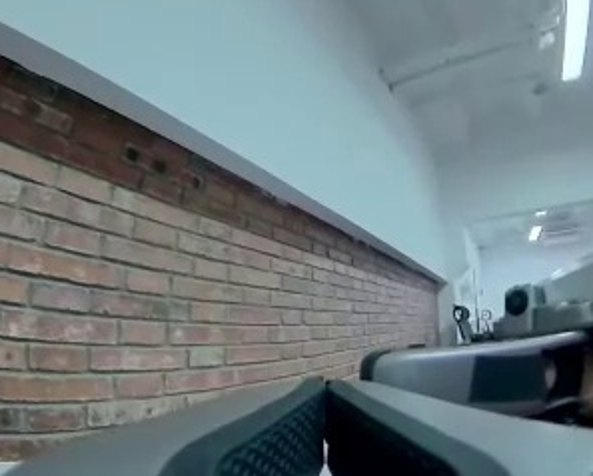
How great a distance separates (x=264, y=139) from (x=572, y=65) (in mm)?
2832

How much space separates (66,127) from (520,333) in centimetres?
81.9

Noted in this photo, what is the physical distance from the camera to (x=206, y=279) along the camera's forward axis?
83.0 cm

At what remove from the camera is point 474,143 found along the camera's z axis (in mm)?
3243

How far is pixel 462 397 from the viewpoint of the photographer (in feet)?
0.360

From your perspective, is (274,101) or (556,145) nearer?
(274,101)

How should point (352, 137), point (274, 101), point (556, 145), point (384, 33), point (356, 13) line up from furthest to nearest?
point (556, 145), point (384, 33), point (356, 13), point (352, 137), point (274, 101)

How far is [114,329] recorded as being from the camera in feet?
1.969

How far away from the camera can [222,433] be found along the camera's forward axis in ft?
0.224

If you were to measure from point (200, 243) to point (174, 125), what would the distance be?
322 millimetres

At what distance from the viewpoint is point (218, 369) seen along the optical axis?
809 millimetres

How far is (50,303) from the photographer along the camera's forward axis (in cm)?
50.4

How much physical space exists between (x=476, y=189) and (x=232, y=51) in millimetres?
3300

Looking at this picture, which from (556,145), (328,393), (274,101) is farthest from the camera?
(556,145)

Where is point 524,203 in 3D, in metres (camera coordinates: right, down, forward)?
(2.545, -0.388, 2.840)

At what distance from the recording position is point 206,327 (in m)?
0.802

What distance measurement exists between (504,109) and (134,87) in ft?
12.164

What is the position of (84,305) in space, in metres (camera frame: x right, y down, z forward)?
(-0.440, 0.139, 0.558)

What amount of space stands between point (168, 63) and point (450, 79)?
9.308 ft

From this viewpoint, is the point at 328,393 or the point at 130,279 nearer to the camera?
the point at 328,393

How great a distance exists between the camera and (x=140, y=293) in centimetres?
66.5

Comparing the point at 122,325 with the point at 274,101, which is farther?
the point at 274,101

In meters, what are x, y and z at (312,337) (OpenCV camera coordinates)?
(0.062, 0.406, 1.201)
